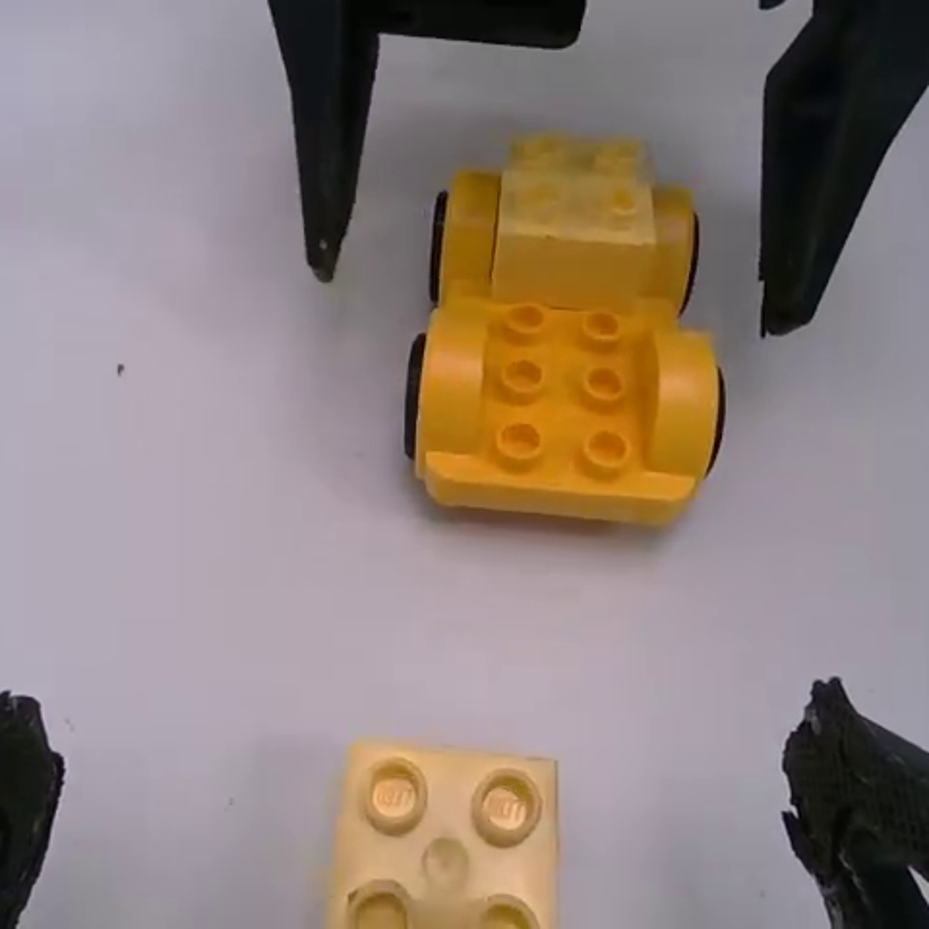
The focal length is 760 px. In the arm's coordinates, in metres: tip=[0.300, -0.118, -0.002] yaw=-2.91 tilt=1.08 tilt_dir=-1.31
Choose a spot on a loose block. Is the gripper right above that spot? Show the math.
Loose block: pixel (448, 842)
Going straight down, the gripper lands at: (423, 786)
Gap right in the image ≈ 0.003 m
Gap up in the image ≈ -0.008 m
Image right, in the arm's axes = (cos(yaw), sin(yaw)) = (cos(-2.91), sin(-2.91)) = (-0.973, -0.230)
Image up, in the arm's axes = (-sin(yaw), cos(yaw)) = (0.230, -0.973)
Move = gap right × image right + gap up × image up = 0.003 × (-0.973, -0.230) + (-0.008) × (0.230, -0.973) = (-0.005, 0.007) m
New position = tip + move = (0.300, -0.118) + (-0.005, 0.007) = (0.295, -0.111) m
Distance to move = √((-0.005)² + 0.007²) = 0.009 m
Lined up (within 0.02 m)? 0.009 < 0.02, so yes
